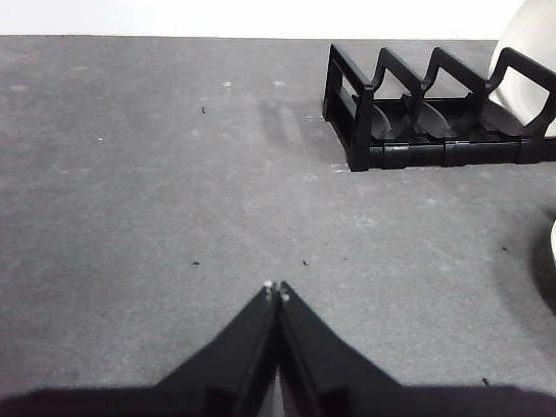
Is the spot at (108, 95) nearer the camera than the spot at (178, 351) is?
nope
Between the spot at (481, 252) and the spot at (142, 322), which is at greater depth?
spot at (481, 252)
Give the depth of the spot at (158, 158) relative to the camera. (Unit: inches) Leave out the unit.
16.1
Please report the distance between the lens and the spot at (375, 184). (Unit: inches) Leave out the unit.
15.5
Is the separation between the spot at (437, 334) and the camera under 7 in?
nope
